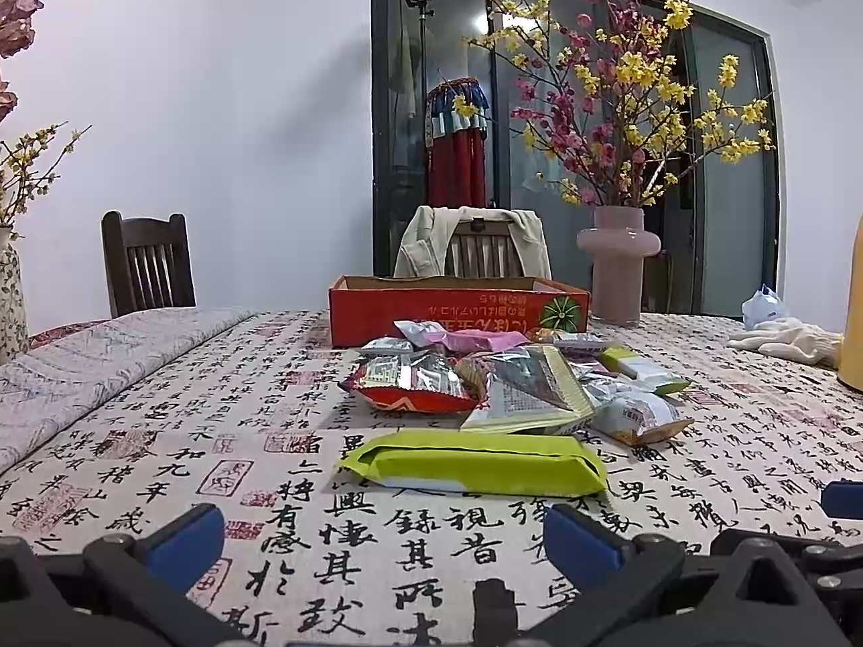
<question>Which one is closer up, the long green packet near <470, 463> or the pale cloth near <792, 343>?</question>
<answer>Closer: the long green packet</answer>
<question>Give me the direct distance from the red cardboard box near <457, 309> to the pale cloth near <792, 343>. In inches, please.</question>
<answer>approx 19.8 inches</answer>
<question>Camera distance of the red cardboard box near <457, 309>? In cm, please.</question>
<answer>That's 58.8 centimeters.</answer>
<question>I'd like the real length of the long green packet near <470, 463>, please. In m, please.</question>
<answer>It's 0.144 meters long.</answer>
